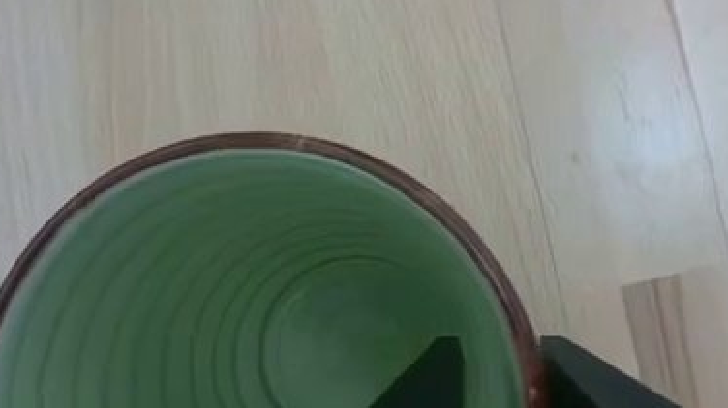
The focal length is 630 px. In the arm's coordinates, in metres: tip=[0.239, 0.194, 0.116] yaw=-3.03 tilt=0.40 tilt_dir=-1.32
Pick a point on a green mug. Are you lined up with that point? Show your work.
Green mug: at (235, 287)
Spot straight below the gripper: (498, 356)
Error right in the picture ≈ -0.058 m
Error up in the picture ≈ 0.012 m
Picture right, in the arm's axes = (cos(yaw), sin(yaw)) = (cos(-3.03), sin(-3.03)) = (-0.994, -0.111)
Picture up, in the arm's axes = (-sin(yaw), cos(yaw)) = (0.111, -0.994)
Move = error right * picture right + error up * picture up = -0.058 * (-0.994, -0.111) + 0.012 * (0.111, -0.994) = (0.059, -0.005) m
Goal = tip + move = (0.239, 0.194) + (0.059, -0.005) = (0.298, 0.189) m
Length of the move = sqrt(0.059^2 + (-0.005)^2) = 0.059 m
Lined up (within 0.02 m)? 0.059 >= 0.02, so no
